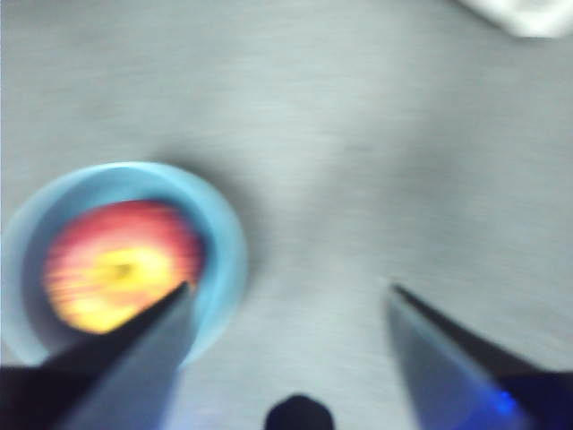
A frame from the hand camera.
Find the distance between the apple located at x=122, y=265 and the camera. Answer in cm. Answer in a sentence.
The distance between the lens and the apple located at x=122, y=265 is 21.7 cm.
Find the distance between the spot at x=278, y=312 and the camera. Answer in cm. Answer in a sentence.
The distance between the lens and the spot at x=278, y=312 is 28.5 cm.
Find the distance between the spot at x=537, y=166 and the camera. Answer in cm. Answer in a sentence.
The distance between the lens and the spot at x=537, y=166 is 32.0 cm.
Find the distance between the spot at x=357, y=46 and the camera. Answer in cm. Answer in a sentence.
The distance between the lens and the spot at x=357, y=46 is 31.2 cm.
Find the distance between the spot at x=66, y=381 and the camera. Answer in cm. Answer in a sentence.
The distance between the lens and the spot at x=66, y=381 is 7.1 cm.
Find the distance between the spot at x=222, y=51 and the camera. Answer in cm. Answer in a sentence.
The distance between the lens and the spot at x=222, y=51 is 29.8 cm.
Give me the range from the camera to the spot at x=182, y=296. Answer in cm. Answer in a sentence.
The distance between the lens and the spot at x=182, y=296 is 12.1 cm.
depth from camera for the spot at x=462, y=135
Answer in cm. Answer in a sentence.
The camera sees the spot at x=462, y=135 at a depth of 31.5 cm.
